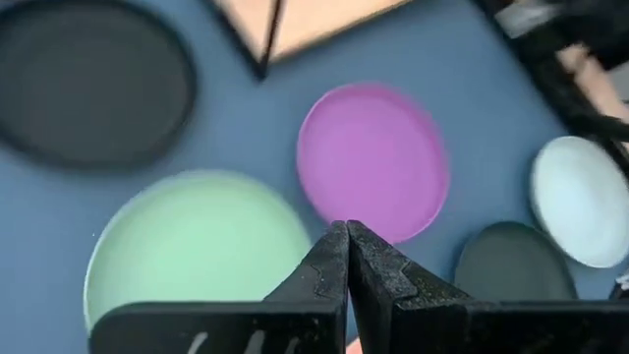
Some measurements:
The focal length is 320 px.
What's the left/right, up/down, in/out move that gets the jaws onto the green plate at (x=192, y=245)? left 130 millimetres; down 107 millimetres; forward 167 millimetres
